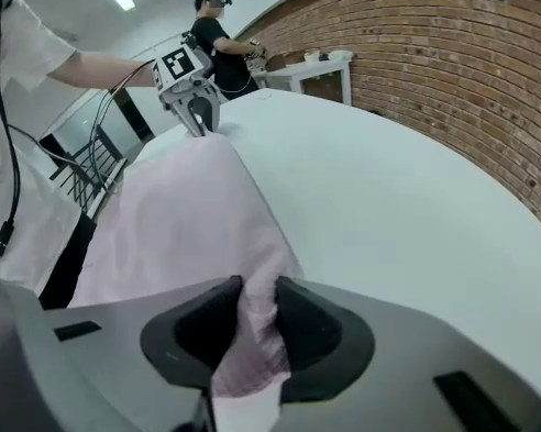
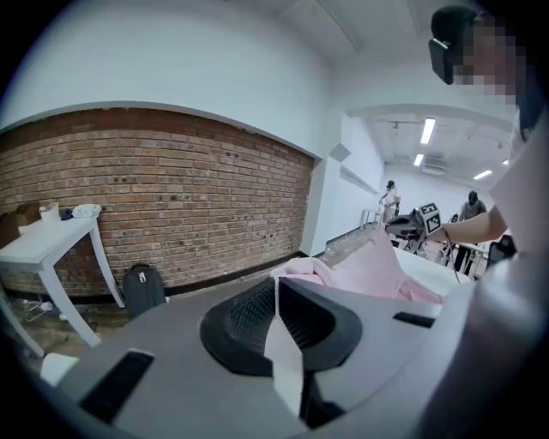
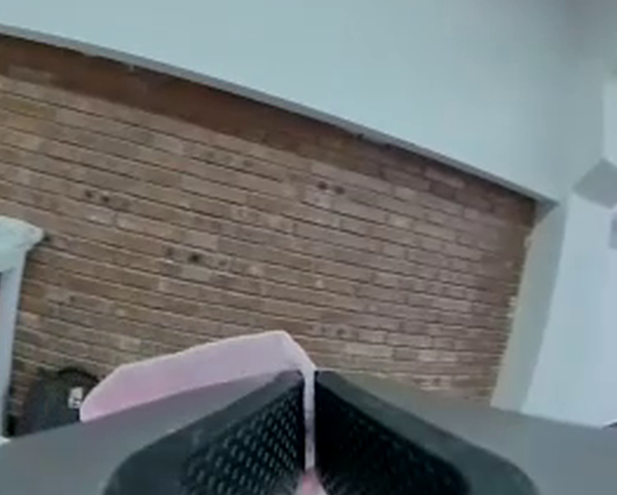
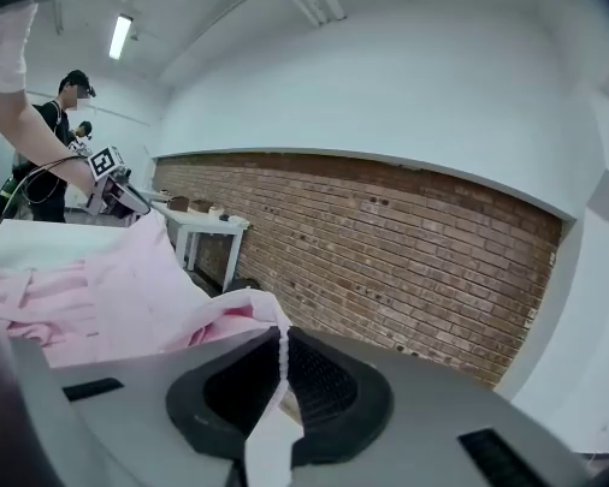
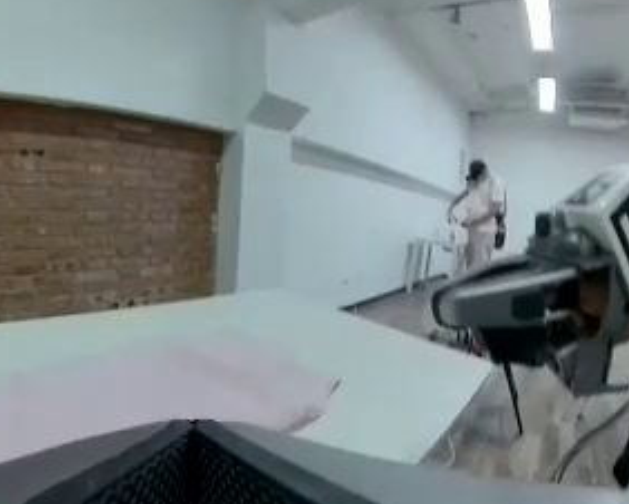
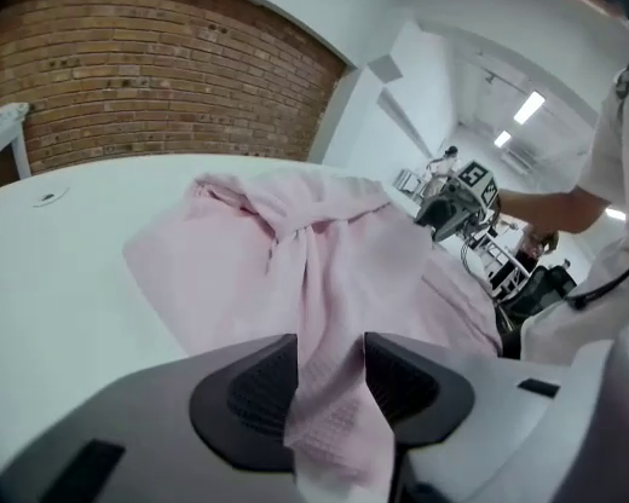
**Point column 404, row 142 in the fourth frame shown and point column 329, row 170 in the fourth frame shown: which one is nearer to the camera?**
point column 404, row 142 in the fourth frame shown

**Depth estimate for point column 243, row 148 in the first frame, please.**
27.1 centimeters

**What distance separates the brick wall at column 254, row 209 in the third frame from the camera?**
122.7 centimeters

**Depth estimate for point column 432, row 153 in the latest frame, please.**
434.7 centimeters

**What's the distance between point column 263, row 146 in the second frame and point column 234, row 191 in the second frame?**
50.5 centimeters

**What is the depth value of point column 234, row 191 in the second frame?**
105.7 centimeters

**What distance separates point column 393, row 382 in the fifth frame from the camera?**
52.5 centimeters

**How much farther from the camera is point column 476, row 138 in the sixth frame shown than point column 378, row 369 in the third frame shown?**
246.2 centimeters

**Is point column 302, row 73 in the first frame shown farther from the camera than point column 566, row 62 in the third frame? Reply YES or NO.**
NO

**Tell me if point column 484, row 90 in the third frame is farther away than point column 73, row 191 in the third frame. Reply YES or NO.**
YES

